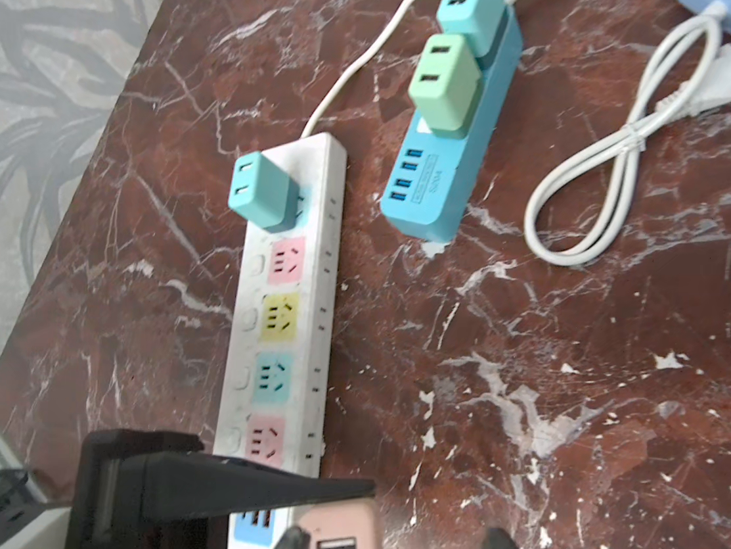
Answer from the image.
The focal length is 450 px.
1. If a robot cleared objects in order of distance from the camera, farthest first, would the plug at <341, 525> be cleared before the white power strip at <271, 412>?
No.
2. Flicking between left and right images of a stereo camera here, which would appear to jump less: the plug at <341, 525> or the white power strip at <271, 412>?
The white power strip.
